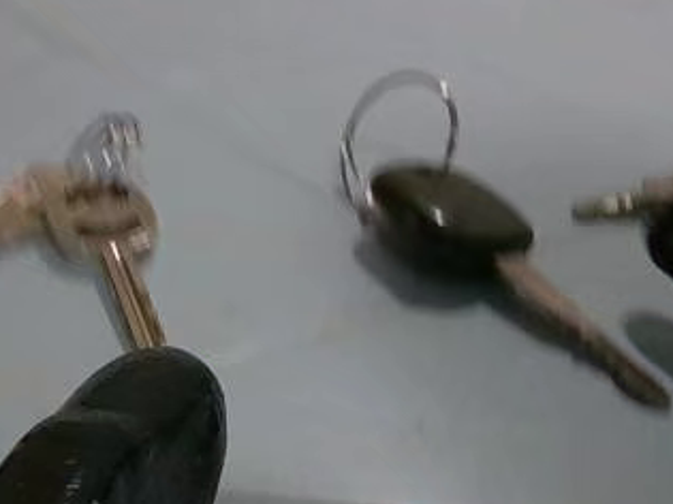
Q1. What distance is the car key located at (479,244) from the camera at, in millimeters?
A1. Maybe 177 millimeters.

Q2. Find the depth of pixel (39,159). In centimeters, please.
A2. About 20.3 centimeters from the camera.

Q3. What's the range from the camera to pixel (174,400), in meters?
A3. It's about 0.087 meters away.

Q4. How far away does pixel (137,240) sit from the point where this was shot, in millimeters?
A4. It's about 178 millimeters away.

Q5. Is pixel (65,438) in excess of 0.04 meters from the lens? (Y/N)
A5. Y

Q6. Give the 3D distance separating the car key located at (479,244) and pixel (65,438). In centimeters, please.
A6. It's about 11.7 centimeters.

